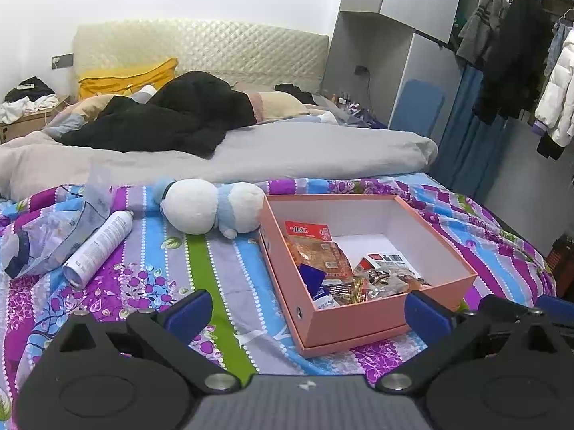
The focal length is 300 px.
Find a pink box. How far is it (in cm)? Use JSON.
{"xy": [382, 223], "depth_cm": 76.5}
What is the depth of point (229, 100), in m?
1.009
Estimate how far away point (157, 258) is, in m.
0.552
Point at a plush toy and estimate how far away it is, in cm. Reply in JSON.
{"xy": [193, 205], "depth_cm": 59.8}
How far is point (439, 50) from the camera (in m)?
1.925
